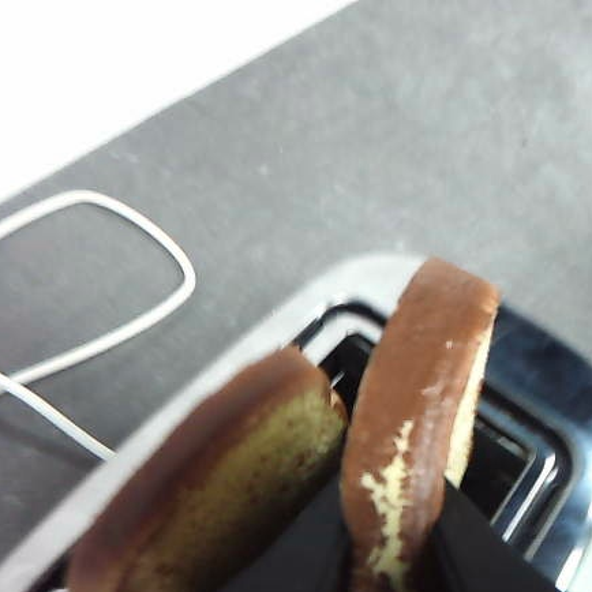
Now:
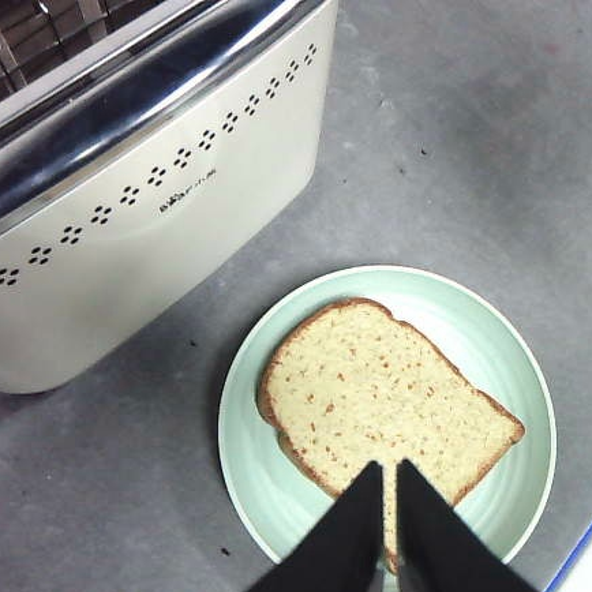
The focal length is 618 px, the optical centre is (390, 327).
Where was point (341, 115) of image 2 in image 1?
hidden
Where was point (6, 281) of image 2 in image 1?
out of view
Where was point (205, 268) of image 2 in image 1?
out of view
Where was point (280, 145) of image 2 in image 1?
hidden
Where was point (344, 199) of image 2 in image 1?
hidden
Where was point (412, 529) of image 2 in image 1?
on the gripper
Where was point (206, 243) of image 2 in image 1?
out of view
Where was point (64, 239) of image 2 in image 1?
out of view
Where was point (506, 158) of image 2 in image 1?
out of view
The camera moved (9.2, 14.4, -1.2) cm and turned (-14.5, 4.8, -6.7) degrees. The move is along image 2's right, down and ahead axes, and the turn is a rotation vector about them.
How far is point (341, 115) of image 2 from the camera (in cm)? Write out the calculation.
Same point in image 1: hidden, so can't triangulate
Depth by eye ≈ 46.0 cm
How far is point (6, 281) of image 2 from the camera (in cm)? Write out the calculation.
Same point in image 1: out of view, so can't triangulate
Depth by eye ≈ 22.9 cm
